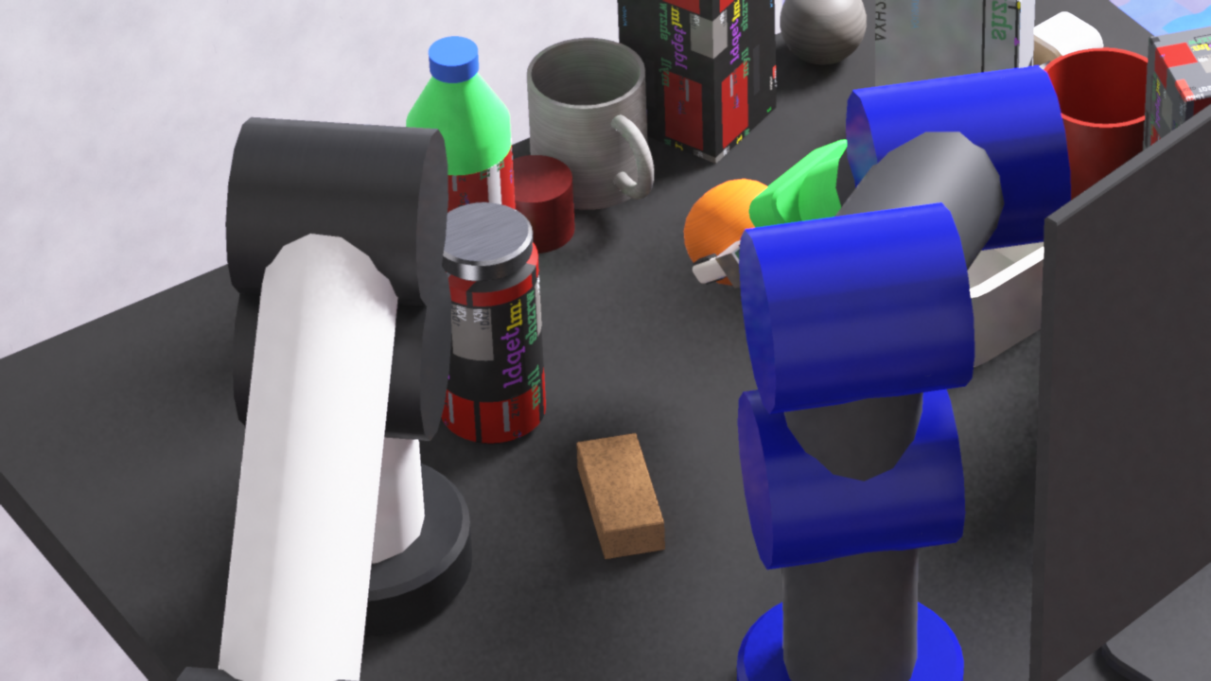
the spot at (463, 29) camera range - 341 centimeters
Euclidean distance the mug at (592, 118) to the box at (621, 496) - 30 centimeters
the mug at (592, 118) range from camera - 296 centimeters
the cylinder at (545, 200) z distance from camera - 295 centimeters
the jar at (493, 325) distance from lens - 277 centimeters
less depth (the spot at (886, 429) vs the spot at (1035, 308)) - the spot at (886, 429)
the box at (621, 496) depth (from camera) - 276 centimeters
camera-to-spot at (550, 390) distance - 287 centimeters
